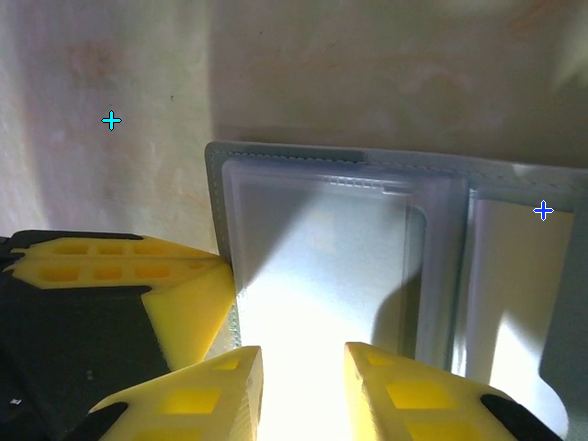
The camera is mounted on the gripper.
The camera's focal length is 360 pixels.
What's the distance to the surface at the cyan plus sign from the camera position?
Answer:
The surface at the cyan plus sign sits about 17 cm away.
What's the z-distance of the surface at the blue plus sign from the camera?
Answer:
It's 7 cm away.
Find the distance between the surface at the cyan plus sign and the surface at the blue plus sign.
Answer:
Estimated: 18 cm.
